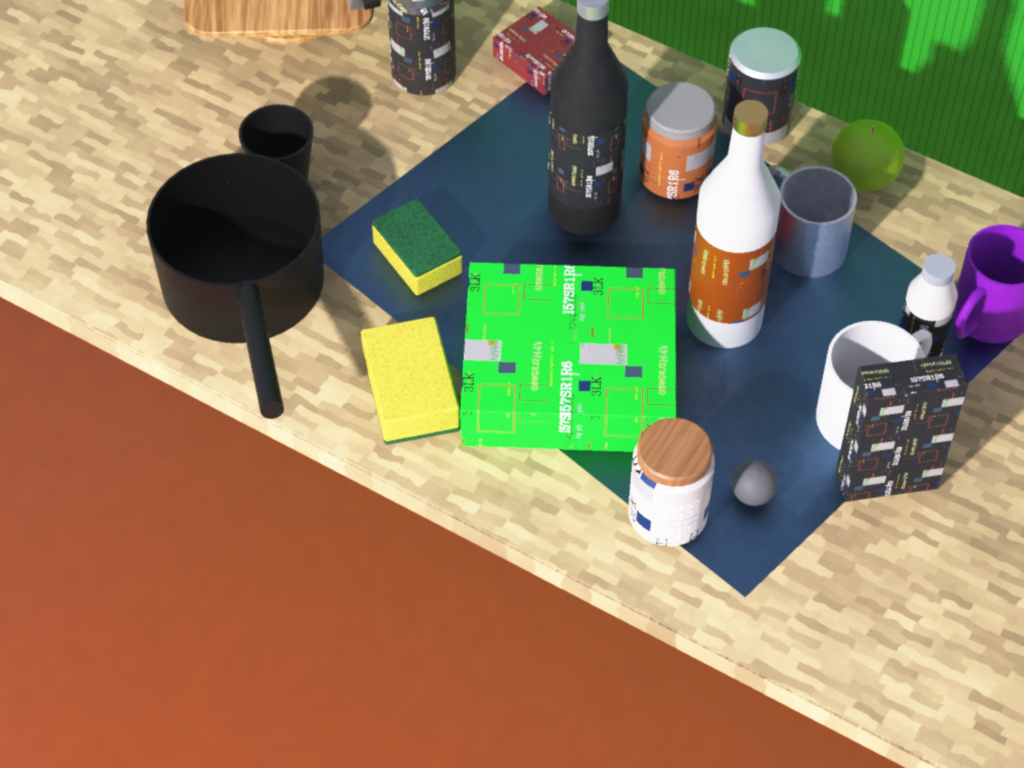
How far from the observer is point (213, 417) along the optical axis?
324.0cm

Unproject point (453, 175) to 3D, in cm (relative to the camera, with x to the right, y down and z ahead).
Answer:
(-6.2, -21.9, 230.0)

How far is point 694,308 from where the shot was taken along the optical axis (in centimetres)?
214.8

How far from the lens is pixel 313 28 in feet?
7.500

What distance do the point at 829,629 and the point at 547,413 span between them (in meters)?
0.328

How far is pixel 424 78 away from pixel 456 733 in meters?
0.998

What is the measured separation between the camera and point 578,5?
203.3 cm

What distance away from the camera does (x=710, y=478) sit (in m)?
1.971

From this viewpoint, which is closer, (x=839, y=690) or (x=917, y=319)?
(x=839, y=690)

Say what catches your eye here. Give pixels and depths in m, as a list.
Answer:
- can (763, 78): 2.236 m
- box (534, 47): 2.366 m

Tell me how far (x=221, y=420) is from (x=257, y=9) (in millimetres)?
1049

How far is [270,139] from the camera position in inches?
89.90

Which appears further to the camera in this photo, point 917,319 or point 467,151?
point 467,151

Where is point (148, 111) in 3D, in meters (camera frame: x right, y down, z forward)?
(-0.391, -0.293, 2.353)

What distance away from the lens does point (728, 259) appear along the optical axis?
2.056 m

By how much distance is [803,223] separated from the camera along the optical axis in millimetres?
2158

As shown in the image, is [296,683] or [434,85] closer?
[434,85]

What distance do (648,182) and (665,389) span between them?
29.9cm
